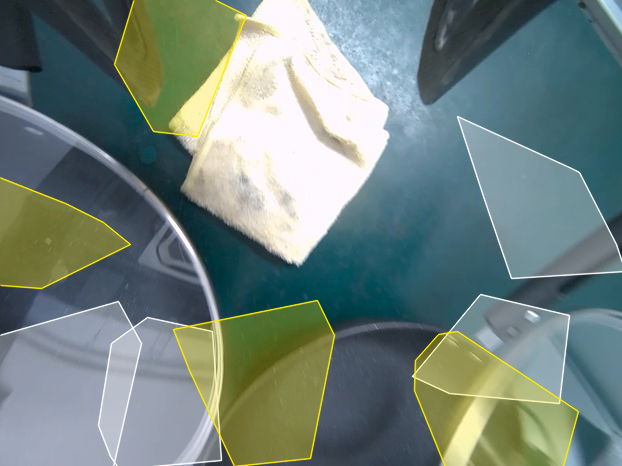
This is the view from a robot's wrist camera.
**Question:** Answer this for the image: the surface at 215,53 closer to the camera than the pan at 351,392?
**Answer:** Yes.

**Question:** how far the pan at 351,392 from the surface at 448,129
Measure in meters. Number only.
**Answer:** 0.29

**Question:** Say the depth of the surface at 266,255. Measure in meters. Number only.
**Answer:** 0.27

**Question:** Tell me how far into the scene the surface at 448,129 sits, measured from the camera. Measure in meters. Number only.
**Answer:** 0.27

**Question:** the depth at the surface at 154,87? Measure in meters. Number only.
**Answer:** 0.09

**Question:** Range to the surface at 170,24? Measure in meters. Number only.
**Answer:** 0.21

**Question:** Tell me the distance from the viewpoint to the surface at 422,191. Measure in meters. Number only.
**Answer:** 0.28

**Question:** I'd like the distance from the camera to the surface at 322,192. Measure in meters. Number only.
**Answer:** 0.25

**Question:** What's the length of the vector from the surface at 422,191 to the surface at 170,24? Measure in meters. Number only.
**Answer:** 0.27

